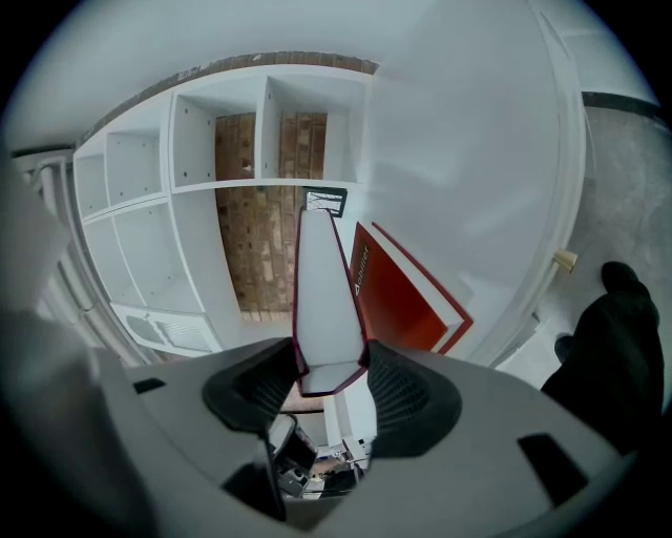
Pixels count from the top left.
### distance camera the maroon book at 328,278
Roughly is fine.
~12 cm

### Which has the lower depth value, the surface at 251,339 or the red book at 404,294?
The red book at 404,294

### Check if the surface at 312,261 is closer to camera than the surface at 226,220. True or false?
True

### need distance the red book at 404,294 to the maroon book at 328,278
Roughly is fine.
~9 cm

### From where this photo was taken, how far away is the surface at 353,207? Roughly is fine.
~45 cm

### What is the Euclidean distance between the surface at 226,220 and the surface at 353,207? Roughly is fine.
~56 cm

### Which sits in front relative to the camera, the surface at 195,288 or the surface at 252,338?
The surface at 195,288

### 30 cm: is the surface at 314,191 farther than that from the camera? True or false?
True

